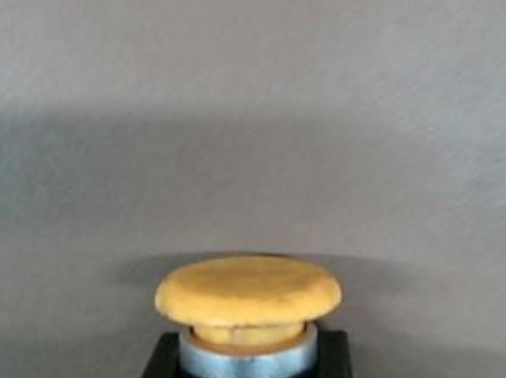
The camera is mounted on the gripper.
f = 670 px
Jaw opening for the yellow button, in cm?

That'd be about 3.9 cm.

